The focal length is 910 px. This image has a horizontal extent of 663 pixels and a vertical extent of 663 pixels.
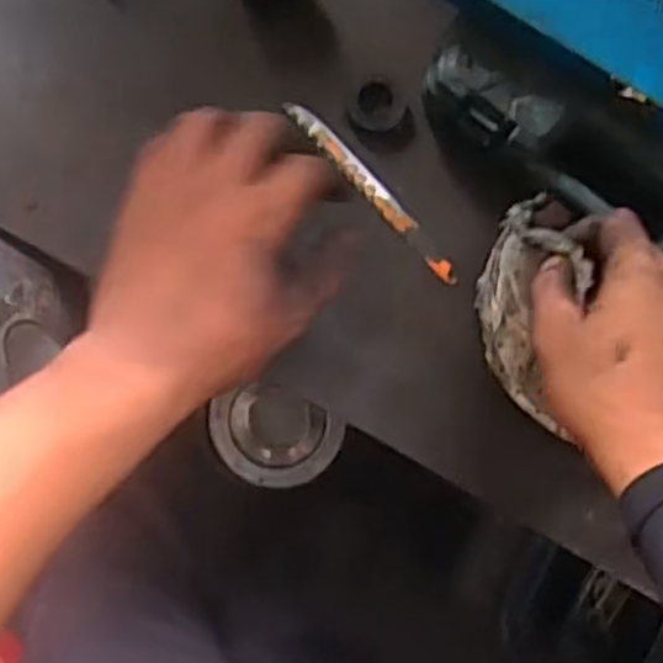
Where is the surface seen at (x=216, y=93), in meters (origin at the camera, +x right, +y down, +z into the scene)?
(-0.074, -0.153, 0.588)

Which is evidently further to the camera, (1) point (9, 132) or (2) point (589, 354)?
(1) point (9, 132)

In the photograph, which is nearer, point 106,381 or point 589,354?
point 106,381

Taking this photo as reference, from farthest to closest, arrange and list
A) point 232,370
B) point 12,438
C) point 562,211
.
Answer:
point 562,211, point 232,370, point 12,438

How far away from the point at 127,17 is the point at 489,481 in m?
0.374

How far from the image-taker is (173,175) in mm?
437

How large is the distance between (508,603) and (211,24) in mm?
830

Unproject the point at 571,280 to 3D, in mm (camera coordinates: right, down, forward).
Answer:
(136, -29, 511)

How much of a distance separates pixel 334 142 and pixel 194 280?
7.64 inches

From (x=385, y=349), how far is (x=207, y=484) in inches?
32.64

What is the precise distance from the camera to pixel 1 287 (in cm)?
133.1

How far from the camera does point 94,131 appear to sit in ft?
1.901

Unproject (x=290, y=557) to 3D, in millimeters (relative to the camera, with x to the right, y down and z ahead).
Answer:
(-62, 342, 1374)

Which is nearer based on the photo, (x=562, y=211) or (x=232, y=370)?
(x=232, y=370)

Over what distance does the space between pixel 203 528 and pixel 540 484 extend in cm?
85.6

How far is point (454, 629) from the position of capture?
113.2 centimetres

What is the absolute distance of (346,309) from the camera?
1.871 feet

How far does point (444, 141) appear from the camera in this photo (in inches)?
23.05

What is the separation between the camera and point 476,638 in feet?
3.724

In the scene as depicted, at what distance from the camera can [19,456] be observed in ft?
1.202

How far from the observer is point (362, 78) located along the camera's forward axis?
577 mm

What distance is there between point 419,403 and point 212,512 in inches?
32.59

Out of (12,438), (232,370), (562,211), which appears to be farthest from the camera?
(562,211)
